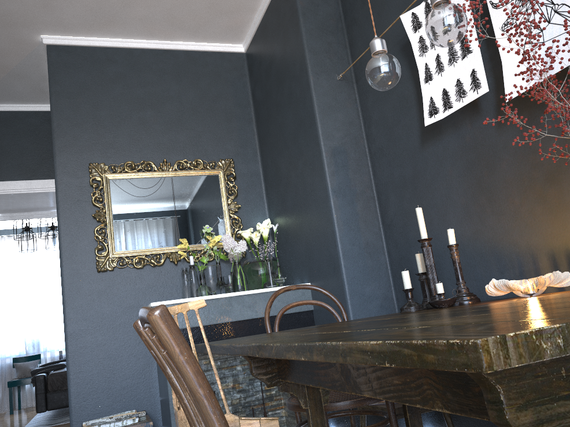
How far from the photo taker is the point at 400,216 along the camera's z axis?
9.20ft

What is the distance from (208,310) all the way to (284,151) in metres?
1.22

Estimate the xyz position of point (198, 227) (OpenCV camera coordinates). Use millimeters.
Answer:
(-630, 105, 3733)

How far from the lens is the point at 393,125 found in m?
2.81

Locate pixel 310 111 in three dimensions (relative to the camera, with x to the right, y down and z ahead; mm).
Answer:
(155, -615, 3092)

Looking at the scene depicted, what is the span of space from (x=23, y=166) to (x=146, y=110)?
1.50 meters

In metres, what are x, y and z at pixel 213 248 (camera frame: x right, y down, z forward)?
(-0.52, 0.26, 3.73)

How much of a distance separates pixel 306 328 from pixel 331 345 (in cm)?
110

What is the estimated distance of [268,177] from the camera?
3906mm

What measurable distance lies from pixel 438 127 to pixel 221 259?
192cm

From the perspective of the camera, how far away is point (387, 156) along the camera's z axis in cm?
288

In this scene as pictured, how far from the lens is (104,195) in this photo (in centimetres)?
359

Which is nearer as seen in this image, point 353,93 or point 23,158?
point 353,93

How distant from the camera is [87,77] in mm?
3755

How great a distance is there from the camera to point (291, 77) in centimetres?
334

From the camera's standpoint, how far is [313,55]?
3115 millimetres

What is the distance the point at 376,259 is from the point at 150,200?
5.57ft

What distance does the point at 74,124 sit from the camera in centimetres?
364

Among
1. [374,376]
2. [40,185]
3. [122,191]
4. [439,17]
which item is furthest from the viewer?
[40,185]

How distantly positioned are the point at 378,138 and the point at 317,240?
71 centimetres

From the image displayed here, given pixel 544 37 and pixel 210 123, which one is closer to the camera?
pixel 544 37

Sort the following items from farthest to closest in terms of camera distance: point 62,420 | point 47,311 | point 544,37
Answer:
point 47,311, point 62,420, point 544,37

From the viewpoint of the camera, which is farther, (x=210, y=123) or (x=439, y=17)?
(x=210, y=123)
